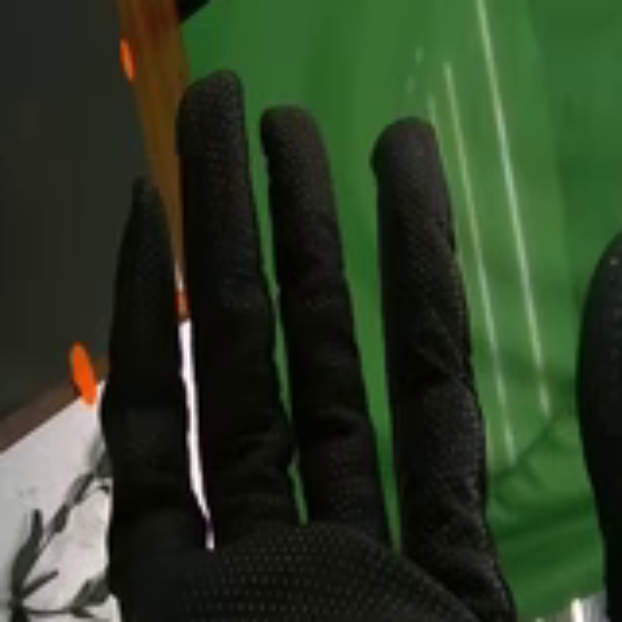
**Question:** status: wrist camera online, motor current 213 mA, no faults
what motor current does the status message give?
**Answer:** the motor current is 213 mA.

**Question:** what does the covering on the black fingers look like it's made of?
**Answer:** it looks like a stretchy black fabric with a fine dotted texture.

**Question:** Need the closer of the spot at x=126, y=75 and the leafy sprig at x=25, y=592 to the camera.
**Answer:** leafy sprig at x=25, y=592

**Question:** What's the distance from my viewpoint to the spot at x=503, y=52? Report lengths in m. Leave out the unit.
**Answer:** 1.26

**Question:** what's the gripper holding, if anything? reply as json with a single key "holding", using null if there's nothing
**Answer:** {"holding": null}

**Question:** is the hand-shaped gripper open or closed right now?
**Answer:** open, fingers stretched out

